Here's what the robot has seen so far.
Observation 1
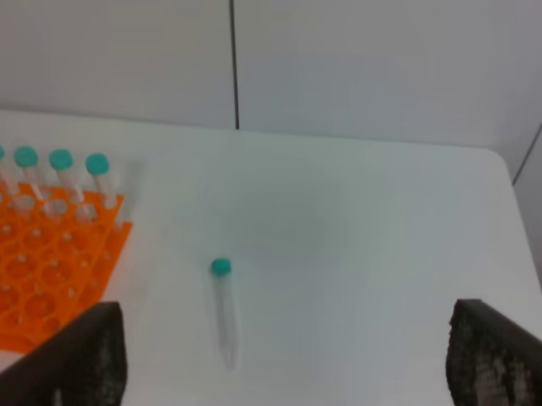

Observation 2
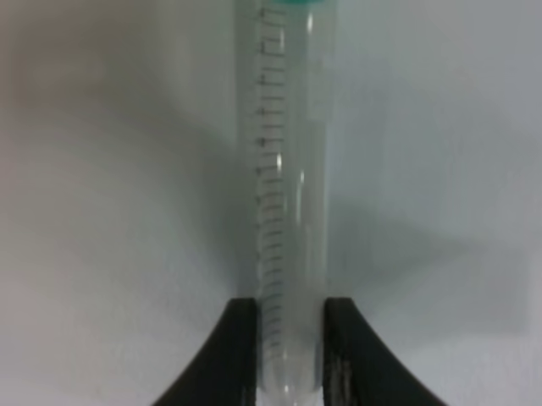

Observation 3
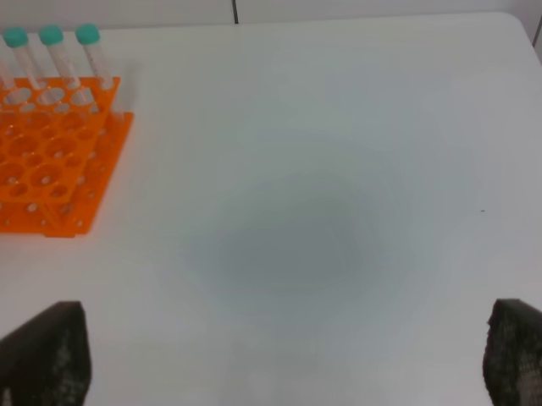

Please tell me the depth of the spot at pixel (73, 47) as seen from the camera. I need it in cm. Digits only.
66.0
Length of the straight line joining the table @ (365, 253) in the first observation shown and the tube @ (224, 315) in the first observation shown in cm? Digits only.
17.1
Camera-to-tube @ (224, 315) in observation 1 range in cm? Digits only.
51.4
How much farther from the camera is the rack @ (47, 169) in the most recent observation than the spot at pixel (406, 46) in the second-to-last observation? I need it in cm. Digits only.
33.5
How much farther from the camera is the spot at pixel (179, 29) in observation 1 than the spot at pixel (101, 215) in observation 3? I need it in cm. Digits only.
12.1
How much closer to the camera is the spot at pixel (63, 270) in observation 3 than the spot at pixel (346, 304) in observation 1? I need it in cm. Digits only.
9.0
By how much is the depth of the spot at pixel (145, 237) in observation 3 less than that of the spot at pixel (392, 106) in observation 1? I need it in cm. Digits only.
20.0
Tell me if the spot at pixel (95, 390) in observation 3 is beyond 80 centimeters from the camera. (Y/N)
N.
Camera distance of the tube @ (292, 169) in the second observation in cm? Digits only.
12.1
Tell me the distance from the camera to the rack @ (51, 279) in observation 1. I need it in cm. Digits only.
48.7
